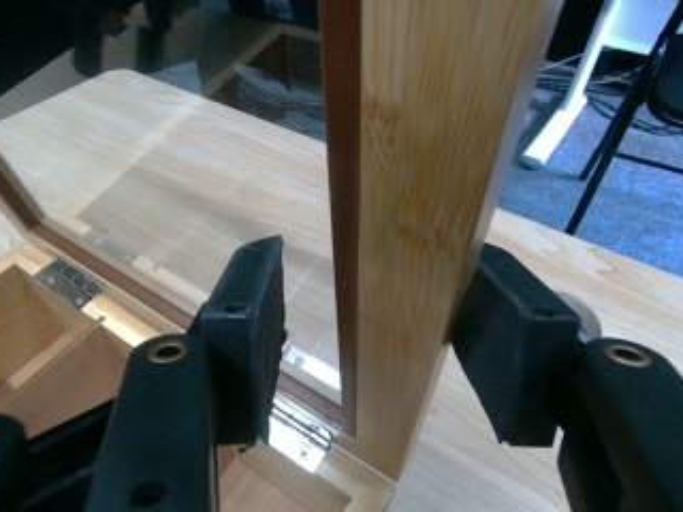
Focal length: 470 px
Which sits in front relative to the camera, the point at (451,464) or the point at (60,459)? The point at (60,459).
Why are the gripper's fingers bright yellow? The gripper's fingers are actually black, not yellow.
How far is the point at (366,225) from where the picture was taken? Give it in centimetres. Approximately 7.4 centimeters.
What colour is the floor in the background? The floor is blue.
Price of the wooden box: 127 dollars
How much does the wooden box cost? 127 dollars
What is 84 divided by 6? 84 divided by 6 is 14.
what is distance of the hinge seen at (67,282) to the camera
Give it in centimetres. Approximately 22.9 centimeters.
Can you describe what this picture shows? A black two-fingered gripper is positioned around the edge of the open, clear-paneled lid of a wooden box with compartments, which sits on a light wood surface.
